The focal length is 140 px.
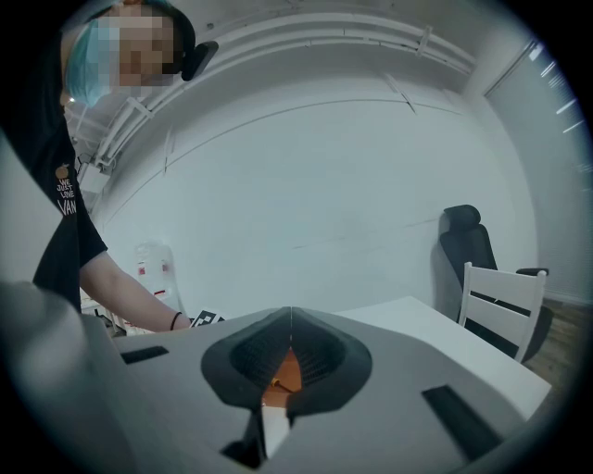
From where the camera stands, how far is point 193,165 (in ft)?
3.254

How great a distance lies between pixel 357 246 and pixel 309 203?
382 mm

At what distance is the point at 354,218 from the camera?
789 millimetres

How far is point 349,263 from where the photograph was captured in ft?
2.559

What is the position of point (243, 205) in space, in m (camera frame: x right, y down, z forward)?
(-0.352, -0.210, 0.893)

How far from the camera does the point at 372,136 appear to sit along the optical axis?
78.9 cm

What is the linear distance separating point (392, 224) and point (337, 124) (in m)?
0.792

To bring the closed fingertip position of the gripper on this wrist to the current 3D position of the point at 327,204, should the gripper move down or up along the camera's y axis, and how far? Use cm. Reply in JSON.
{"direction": "up", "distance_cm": 24.7}

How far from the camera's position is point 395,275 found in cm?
73.5

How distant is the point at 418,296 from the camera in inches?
27.53

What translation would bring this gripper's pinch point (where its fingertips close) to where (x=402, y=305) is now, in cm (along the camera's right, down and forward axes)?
(43.7, 22.4, 34.3)

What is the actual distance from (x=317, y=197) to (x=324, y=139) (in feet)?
1.430

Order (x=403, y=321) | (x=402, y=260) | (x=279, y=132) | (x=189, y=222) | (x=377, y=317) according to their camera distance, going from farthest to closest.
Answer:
(x=189, y=222), (x=279, y=132), (x=402, y=260), (x=377, y=317), (x=403, y=321)

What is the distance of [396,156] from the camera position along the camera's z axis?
0.761 meters

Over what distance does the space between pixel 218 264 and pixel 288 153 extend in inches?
35.83

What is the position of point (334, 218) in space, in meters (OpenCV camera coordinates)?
(0.232, -0.109, 0.806)

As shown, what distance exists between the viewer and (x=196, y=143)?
100.7 cm

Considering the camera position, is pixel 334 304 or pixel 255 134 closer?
pixel 334 304

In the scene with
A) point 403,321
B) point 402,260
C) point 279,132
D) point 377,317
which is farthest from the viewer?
point 279,132

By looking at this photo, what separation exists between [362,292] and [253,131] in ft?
4.497

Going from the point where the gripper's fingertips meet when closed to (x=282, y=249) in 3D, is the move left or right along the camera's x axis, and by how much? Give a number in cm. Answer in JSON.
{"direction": "left", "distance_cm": 7.5}

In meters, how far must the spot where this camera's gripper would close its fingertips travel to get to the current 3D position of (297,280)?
0.743

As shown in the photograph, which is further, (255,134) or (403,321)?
(255,134)

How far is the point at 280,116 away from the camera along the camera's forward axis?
895 mm

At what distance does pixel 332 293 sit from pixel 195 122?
2.014 m

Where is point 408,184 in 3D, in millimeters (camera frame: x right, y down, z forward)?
(737, -340, 743)
